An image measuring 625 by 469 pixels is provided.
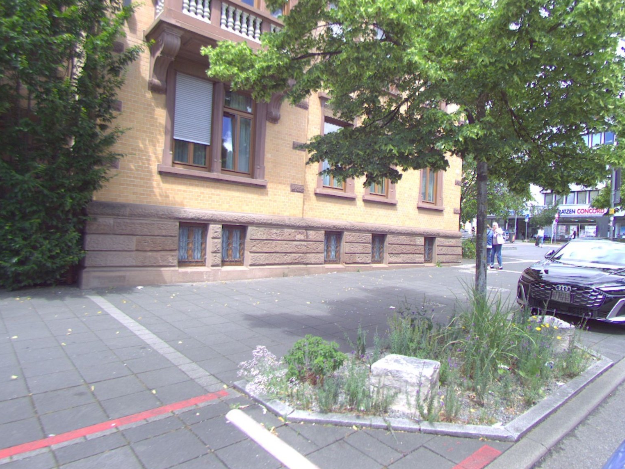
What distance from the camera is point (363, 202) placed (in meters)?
12.5

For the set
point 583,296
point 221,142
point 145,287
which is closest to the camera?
point 583,296

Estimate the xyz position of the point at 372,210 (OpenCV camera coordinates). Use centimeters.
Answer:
(189, -72, 1279)

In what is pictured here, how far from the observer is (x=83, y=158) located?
6866mm

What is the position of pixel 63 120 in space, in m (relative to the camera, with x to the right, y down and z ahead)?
(-4.51, -1.99, 7.40)

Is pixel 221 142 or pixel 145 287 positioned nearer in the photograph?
pixel 145 287

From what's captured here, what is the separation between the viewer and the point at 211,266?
916 cm

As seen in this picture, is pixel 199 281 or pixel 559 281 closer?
pixel 559 281

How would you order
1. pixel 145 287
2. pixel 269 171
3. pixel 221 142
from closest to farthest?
pixel 145 287, pixel 221 142, pixel 269 171

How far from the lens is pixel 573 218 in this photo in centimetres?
5137

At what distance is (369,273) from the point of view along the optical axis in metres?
11.6

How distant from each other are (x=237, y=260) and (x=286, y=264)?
4.47ft

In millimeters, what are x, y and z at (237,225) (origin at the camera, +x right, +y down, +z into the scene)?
(-1802, -219, 9784)

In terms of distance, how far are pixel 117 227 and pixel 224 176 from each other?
253 centimetres

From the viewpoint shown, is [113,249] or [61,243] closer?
[61,243]

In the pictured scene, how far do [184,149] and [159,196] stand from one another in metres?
1.41

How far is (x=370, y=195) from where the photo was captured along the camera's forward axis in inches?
495

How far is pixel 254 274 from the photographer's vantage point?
32.2ft

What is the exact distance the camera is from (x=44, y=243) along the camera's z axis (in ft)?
22.6

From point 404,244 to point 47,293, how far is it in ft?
33.4

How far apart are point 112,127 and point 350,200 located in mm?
6656

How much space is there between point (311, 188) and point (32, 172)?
6.44m

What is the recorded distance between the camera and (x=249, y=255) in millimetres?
9791
